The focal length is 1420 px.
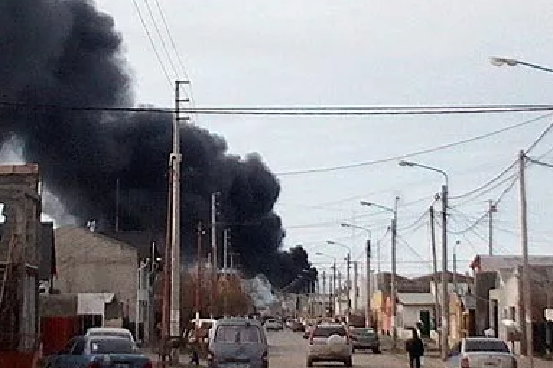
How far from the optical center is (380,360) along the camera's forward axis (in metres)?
66.0

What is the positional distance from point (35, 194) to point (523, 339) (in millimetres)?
23872

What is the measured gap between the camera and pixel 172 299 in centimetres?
4695

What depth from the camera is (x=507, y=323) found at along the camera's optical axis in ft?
205

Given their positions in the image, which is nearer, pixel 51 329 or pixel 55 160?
pixel 51 329

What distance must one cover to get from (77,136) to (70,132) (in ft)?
4.44

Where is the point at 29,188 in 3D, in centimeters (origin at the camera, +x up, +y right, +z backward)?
(-16, -878, -5033)

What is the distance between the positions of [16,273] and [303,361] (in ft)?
70.8

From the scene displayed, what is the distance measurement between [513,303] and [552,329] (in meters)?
10.3

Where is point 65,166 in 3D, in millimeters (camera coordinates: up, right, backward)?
(966, -11780, -79156)

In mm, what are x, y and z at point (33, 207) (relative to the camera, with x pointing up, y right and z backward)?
(-828, -8671, -50633)

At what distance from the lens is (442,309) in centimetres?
6215

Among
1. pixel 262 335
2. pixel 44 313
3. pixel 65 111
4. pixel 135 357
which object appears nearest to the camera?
pixel 135 357

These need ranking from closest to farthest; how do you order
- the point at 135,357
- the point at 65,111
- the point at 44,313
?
1. the point at 135,357
2. the point at 44,313
3. the point at 65,111

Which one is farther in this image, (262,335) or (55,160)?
(55,160)

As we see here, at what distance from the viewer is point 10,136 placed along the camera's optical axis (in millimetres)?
70957

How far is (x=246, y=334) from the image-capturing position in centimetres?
3946

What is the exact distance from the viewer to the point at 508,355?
1497 inches

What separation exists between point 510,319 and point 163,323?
31537 mm

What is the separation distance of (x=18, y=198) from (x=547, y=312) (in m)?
26.1

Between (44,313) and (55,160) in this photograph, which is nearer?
(44,313)

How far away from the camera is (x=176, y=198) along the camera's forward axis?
45.9 m

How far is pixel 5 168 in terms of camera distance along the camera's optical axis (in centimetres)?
5319
